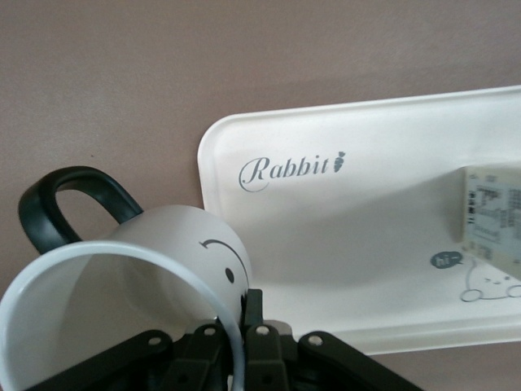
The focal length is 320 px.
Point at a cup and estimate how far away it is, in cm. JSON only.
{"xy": [180, 253], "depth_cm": 11.8}
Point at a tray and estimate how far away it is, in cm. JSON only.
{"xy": [366, 204], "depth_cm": 26.4}
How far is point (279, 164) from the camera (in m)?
0.256
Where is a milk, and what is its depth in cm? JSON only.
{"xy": [492, 217], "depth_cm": 21.8}
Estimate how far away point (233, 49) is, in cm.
23.9
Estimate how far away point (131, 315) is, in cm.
18.7
